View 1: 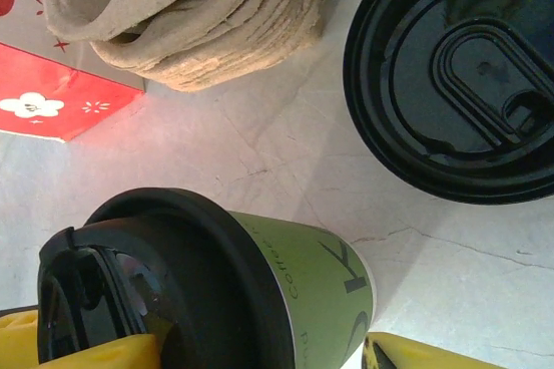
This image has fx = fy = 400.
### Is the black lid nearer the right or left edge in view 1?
right

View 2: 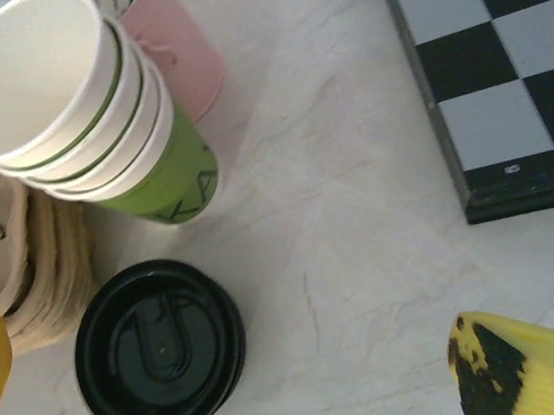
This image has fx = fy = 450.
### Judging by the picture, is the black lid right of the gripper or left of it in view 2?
left

